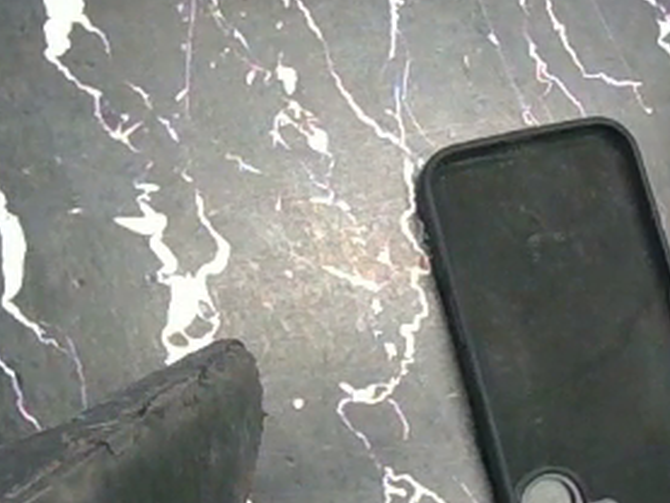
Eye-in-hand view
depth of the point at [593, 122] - 0.34 metres
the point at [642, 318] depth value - 0.34 metres
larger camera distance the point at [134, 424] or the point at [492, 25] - The point at [492, 25]
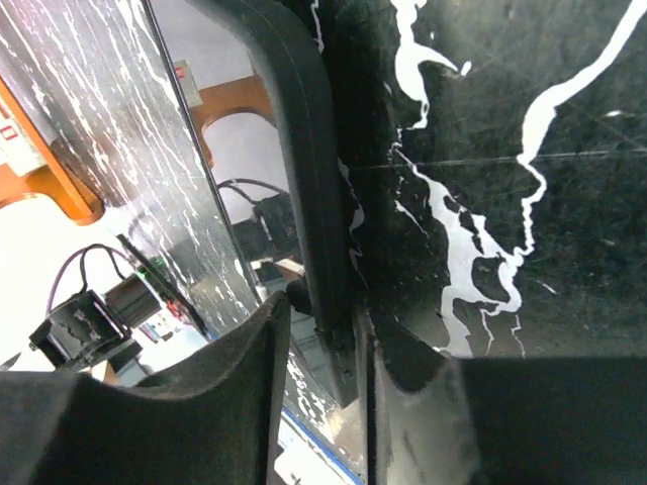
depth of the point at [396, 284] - 0.13 metres
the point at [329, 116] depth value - 0.10 metres
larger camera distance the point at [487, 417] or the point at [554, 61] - The point at [554, 61]
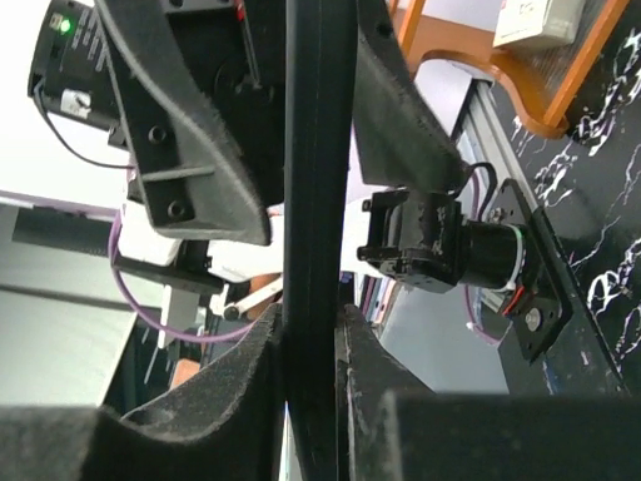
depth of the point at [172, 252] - 0.57 metres
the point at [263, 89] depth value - 0.23 metres
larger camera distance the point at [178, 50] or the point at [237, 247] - The point at [237, 247]
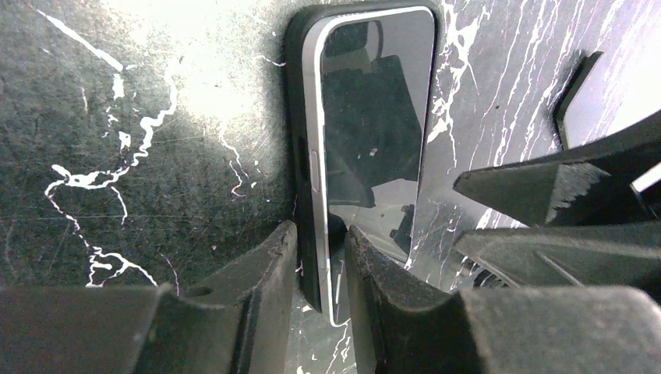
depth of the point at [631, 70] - 0.46 metres
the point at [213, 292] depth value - 0.07 metres
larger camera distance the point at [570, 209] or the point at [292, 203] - The point at [570, 209]
